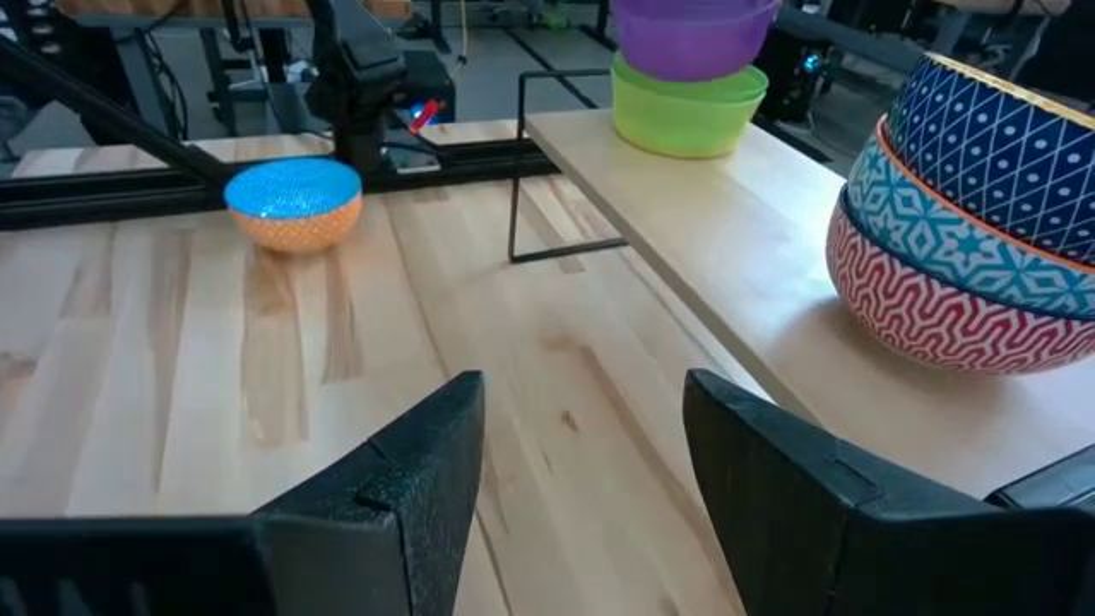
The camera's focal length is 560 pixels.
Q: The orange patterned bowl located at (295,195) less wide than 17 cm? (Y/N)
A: Y.
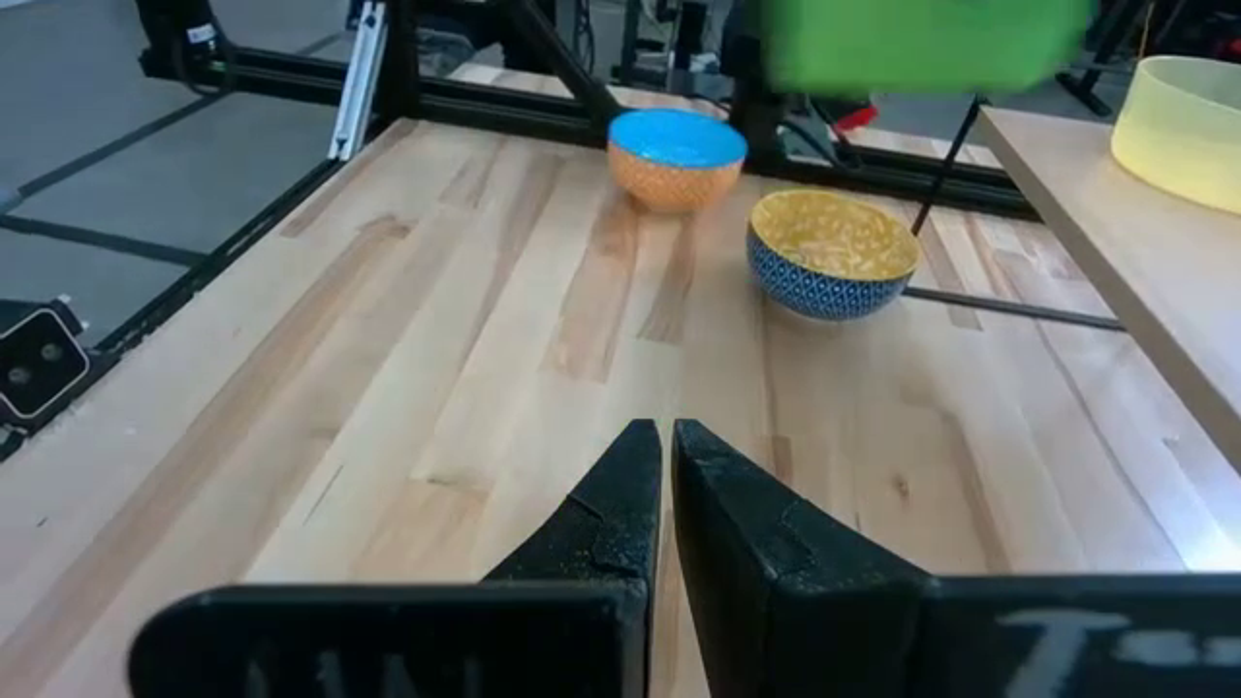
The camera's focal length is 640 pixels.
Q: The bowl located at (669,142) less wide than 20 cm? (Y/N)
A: Y.
